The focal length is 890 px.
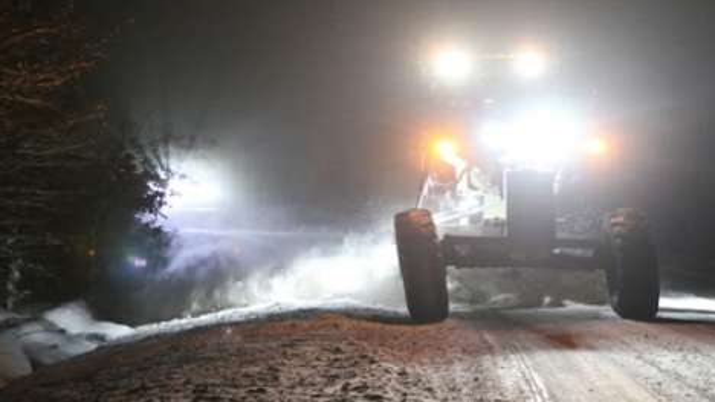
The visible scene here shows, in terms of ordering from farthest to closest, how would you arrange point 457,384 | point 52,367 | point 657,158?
1. point 657,158
2. point 52,367
3. point 457,384

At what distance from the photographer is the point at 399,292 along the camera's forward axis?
20.9m

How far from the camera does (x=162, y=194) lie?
2338 centimetres

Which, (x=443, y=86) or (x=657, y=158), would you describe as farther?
(x=657, y=158)

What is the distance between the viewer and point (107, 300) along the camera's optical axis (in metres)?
22.3

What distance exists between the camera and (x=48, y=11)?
14.2m

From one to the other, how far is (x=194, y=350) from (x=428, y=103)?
242 inches

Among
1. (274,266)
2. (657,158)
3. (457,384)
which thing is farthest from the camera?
(657,158)

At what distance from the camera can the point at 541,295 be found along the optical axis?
18.3 m

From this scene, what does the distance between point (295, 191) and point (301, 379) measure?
6593 centimetres

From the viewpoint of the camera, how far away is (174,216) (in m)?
56.1

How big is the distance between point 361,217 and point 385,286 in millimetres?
14175

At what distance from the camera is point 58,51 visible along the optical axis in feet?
46.2

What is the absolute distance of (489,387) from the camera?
752 centimetres

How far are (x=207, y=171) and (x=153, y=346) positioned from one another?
5988cm

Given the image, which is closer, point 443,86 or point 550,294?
point 443,86

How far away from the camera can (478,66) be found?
44.6ft

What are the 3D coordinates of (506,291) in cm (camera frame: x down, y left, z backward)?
(196, -323, -1933)

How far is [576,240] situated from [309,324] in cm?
441

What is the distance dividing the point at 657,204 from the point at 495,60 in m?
31.7

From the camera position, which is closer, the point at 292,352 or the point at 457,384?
the point at 457,384

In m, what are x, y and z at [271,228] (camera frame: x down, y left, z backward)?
(1.75, 5.51, -56.51)

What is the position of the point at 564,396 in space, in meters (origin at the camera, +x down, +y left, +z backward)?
(1.59, -1.68, -7.25)
